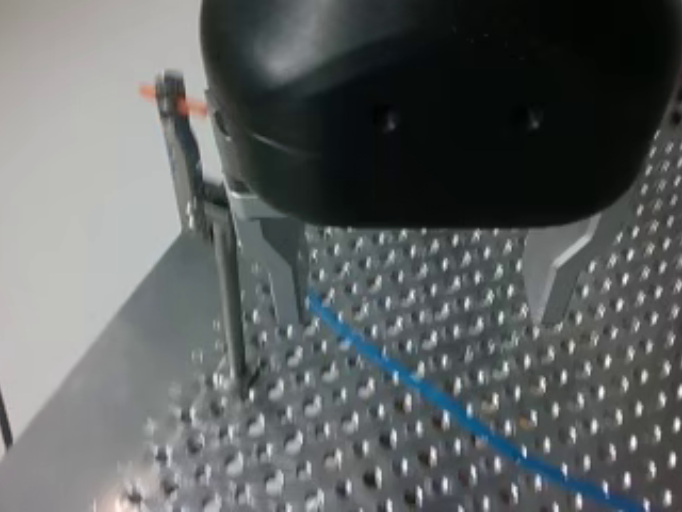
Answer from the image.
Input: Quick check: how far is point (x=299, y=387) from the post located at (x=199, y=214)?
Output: About 0.122 m
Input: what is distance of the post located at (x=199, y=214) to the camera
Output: About 0.234 m
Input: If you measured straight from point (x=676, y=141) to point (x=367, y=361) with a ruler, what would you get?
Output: About 0.290 m
